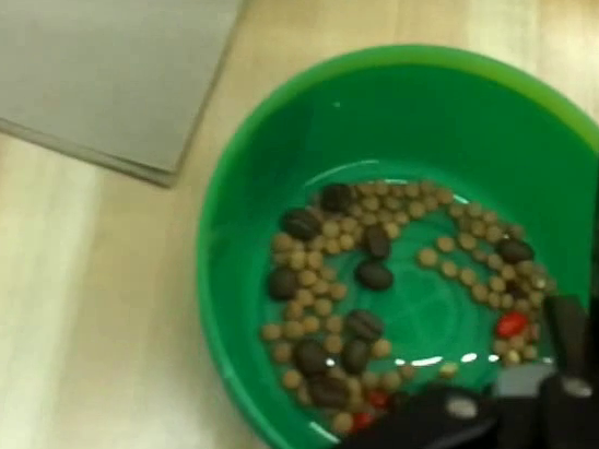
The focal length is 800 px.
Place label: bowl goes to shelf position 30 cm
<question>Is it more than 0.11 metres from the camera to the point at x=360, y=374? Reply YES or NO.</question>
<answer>YES</answer>
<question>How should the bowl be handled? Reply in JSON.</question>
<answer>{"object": "green bowl", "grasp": "by the rim", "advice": "Keep it level and move slowly so the contents don't spill."}</answer>
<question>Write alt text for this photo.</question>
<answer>A green bowl holding small tan balls, dark brown beans and a few red pieces sits on a light wooden surface.</answer>
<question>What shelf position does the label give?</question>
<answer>30 cm</answer>
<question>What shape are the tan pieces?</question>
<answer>Small and round</answer>
